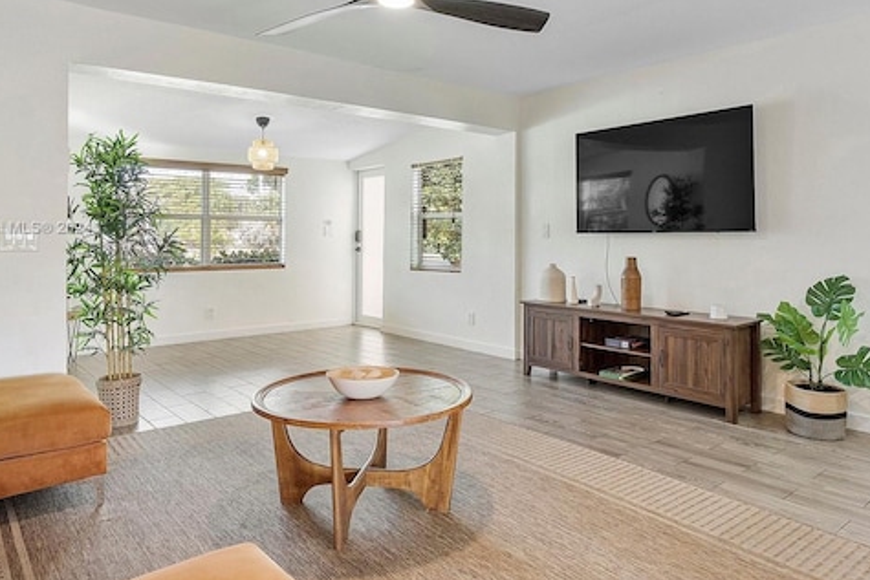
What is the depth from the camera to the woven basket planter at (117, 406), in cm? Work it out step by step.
Opposite edges: (120, 374), (120, 434)
Real size across the view ~ 38.6 cm
Apparent size = 434 - 374 = 60 px
Focal length ~ 600 px
Distance = focal length * real size / apparent size = 600 * 38.6 / 60 = 386.0 cm
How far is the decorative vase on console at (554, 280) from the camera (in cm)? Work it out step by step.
Opposite edges: (554, 263), (553, 302)
Real size across the view ~ 33.3 cm
Apparent size = sqrt((554 - 553)**2 + (302 - 263)**2) = 39 px
Distance = focal length * real size / apparent size = 600 * 33.3 / 39 = 512.3 cm
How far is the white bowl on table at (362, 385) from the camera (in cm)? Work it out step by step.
Opposite edges: (326, 376), (399, 376)
Real size across the view ~ 31.1 cm
Apparent size = 399 - 326 = 73 px
Distance = focal length * real size / apparent size = 600 * 31.1 / 73 = 255.6 cm
